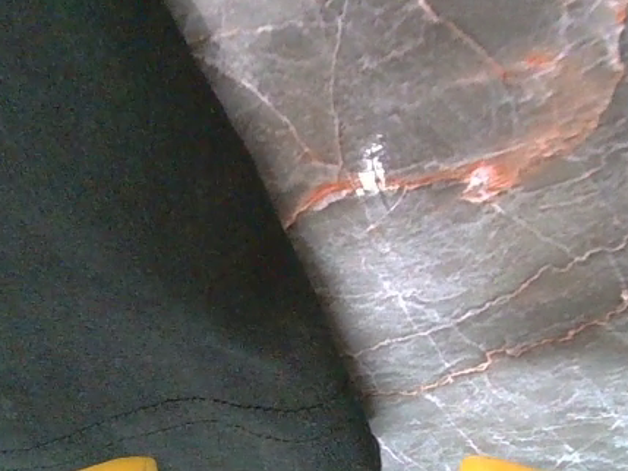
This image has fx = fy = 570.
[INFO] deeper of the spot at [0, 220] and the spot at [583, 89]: The spot at [0, 220]
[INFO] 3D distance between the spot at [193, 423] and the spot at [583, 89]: 10.0 centimeters
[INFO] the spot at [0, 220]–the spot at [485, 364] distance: 9.5 centimeters
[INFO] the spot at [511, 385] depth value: 11.1 centimeters
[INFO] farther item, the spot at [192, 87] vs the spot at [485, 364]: The spot at [485, 364]
